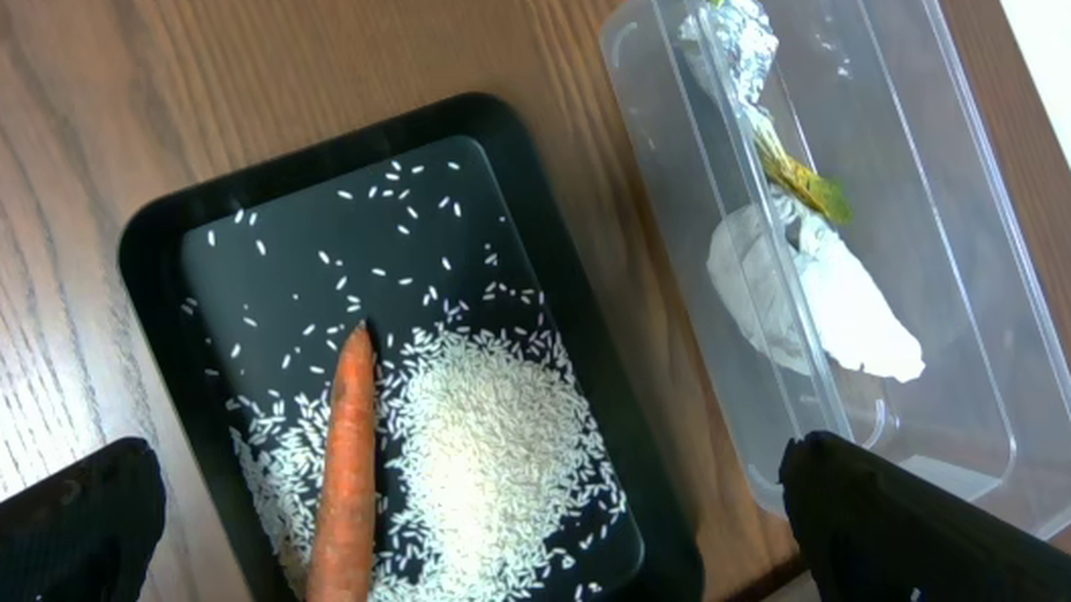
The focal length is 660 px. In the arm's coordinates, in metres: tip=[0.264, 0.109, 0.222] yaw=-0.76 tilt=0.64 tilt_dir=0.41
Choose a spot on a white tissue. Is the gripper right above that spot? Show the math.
White tissue: pixel (867, 339)
Spot straight below the gripper: (331, 363)
Error right in the image ≈ 0.280 m
Error up in the image ≈ 0.013 m
Image right, in the arm's axes = (cos(yaw), sin(yaw)) = (cos(-0.76), sin(-0.76)) = (0.725, -0.689)
Image up, in the arm's axes = (-sin(yaw), cos(yaw)) = (0.689, 0.725)
Move = error right · image right + error up · image up = 0.280 · (0.725, -0.689) + 0.013 · (0.689, 0.725) = (0.212, -0.183) m
New position = tip + move = (0.264, 0.109) + (0.212, -0.183) = (0.476, -0.074) m
Length of the move = √(0.212² + (-0.183)²) = 0.280 m
Lined up (within 0.02 m)? 0.280 ≥ 0.02, so no
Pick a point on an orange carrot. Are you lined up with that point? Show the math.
Orange carrot: pixel (345, 528)
Spot straight below the gripper: (331, 363)
Error right in the image ≈ 0.007 m
Error up in the image ≈ -0.072 m
Image right, in the arm's axes = (cos(yaw), sin(yaw)) = (cos(-0.76), sin(-0.76)) = (0.725, -0.689)
Image up, in the arm's axes = (-sin(yaw), cos(yaw)) = (0.689, 0.725)
Move = error right · image right + error up · image up = 0.007 · (0.725, -0.689) + (-0.072) · (0.689, 0.725) = (-0.045, -0.057) m
New position = tip + move = (0.264, 0.109) + (-0.045, -0.057) = (0.219, 0.052) m
Length of the move = √((-0.045)² + (-0.057)²) = 0.073 m
Lined up (within 0.02 m)? 0.073 ≥ 0.02, so no
